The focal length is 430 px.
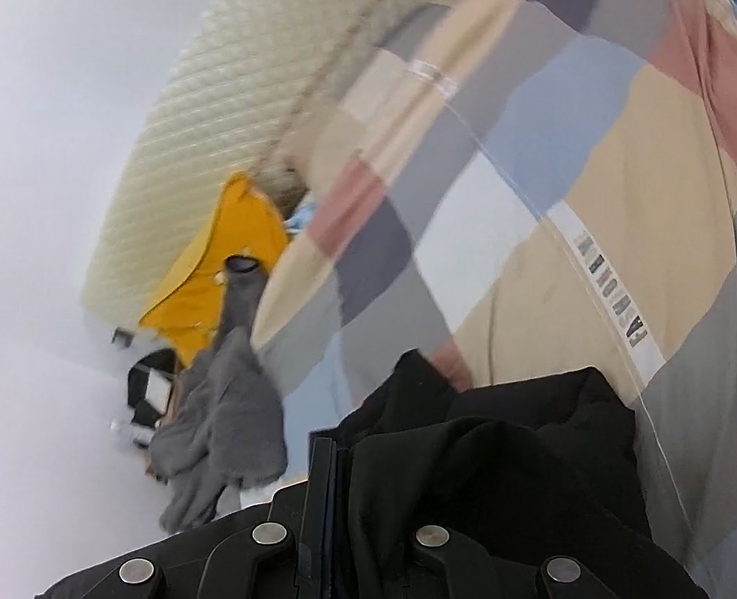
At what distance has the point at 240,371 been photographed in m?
0.84

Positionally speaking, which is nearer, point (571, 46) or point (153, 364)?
point (571, 46)

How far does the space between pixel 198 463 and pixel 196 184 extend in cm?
77.1

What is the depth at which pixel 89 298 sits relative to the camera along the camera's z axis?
1317mm

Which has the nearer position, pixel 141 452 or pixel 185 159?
pixel 185 159

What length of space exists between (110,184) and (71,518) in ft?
4.04

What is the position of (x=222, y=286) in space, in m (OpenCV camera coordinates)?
(-0.423, -0.042, 1.194)

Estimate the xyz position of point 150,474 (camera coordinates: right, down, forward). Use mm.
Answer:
(-924, 732, 1530)

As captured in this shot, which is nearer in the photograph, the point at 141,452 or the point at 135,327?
the point at 135,327

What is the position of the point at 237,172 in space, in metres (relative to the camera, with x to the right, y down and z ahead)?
(-0.343, -0.345, 1.071)

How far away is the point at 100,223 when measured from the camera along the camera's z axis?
1.23m

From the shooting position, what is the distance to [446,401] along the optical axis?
42.0 cm

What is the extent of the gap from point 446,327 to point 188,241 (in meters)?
0.99

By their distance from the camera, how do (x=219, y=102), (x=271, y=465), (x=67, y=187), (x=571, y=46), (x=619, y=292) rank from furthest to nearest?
(x=67, y=187) → (x=219, y=102) → (x=271, y=465) → (x=571, y=46) → (x=619, y=292)

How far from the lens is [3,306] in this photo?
4.315 feet

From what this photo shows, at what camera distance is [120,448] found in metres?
1.52

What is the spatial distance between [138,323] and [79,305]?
1.289 ft

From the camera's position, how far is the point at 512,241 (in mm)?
492

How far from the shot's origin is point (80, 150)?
3.454ft

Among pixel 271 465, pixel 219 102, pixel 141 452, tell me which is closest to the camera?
pixel 271 465

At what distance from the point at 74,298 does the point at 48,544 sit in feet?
3.16

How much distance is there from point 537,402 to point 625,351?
96 mm

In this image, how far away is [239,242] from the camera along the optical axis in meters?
1.09
